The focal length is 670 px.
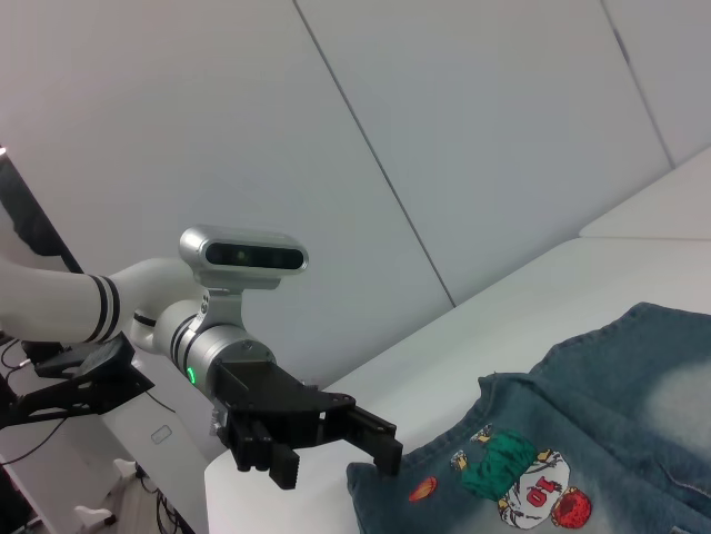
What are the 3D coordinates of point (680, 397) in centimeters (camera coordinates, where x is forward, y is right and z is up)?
(49.9, 23.3, -9.5)

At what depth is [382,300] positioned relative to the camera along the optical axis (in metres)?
0.945

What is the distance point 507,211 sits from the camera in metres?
0.962

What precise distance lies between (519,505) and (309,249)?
20.11 inches

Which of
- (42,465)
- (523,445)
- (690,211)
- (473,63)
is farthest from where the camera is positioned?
(42,465)

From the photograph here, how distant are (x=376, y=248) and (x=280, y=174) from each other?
16.6 cm

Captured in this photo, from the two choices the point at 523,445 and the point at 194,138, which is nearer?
the point at 523,445

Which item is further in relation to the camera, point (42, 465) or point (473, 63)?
point (42, 465)

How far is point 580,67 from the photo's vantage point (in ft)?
3.114

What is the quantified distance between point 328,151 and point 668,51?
0.513 m

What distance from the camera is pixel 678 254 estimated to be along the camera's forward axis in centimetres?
73.0

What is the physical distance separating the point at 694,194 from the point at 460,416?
464 millimetres

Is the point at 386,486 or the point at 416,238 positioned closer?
the point at 386,486

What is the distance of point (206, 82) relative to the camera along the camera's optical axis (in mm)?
848

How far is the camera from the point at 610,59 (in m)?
0.956

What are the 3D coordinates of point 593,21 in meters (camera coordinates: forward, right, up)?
(0.942, 0.321, 0.342)

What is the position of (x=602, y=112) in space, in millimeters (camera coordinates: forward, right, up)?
(967, 342, 222)

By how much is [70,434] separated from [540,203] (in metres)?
1.966

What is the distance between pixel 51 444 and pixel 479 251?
1852mm

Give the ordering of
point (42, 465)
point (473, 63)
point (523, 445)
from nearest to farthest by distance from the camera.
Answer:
1. point (523, 445)
2. point (473, 63)
3. point (42, 465)

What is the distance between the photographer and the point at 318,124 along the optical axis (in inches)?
34.91

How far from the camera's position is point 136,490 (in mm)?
2480

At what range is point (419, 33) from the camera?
89.6 centimetres
